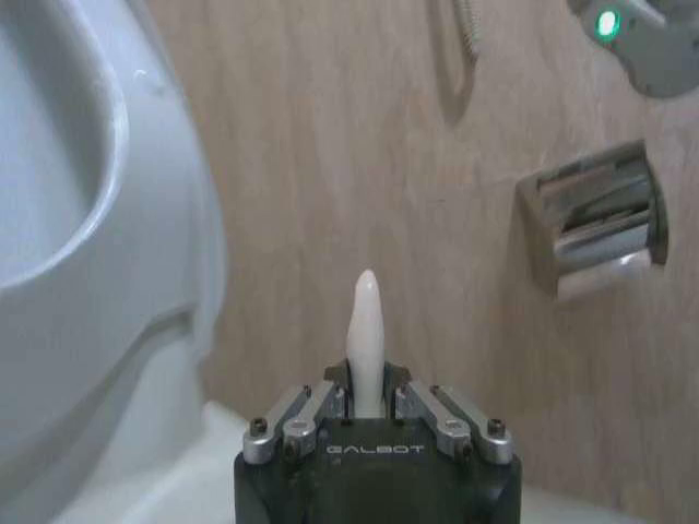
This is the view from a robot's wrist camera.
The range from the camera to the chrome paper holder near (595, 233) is 45 cm.
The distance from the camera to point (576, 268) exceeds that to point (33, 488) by 25 cm.
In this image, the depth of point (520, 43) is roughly 54 cm.
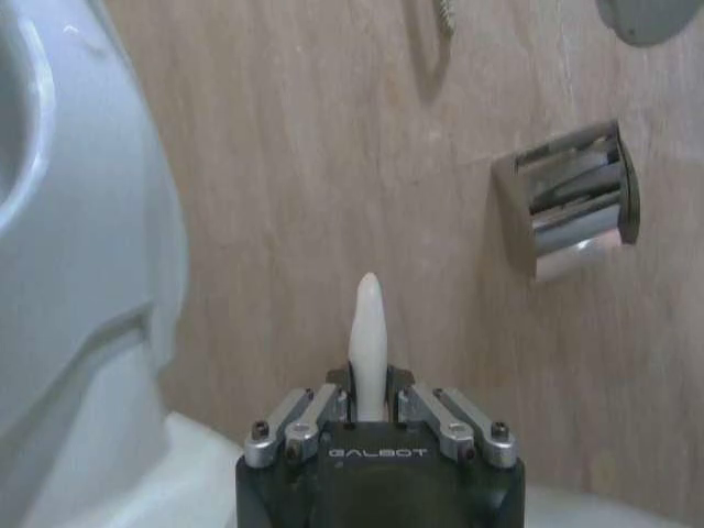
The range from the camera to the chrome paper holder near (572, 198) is 46 cm.
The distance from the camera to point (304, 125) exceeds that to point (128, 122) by 30 cm.
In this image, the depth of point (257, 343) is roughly 58 cm.
